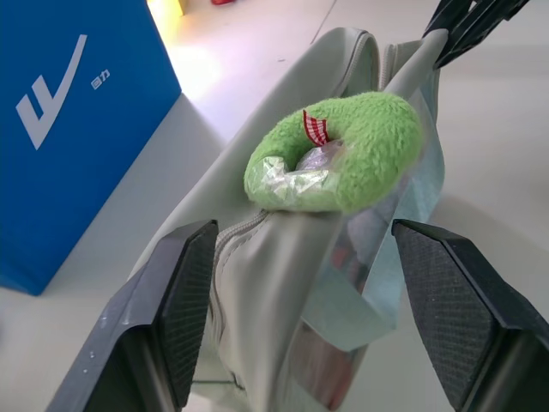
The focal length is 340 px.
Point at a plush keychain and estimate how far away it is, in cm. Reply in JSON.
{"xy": [364, 137], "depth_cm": 10.3}
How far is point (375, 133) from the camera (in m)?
0.102
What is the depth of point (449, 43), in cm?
20.3
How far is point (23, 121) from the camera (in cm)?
27.3
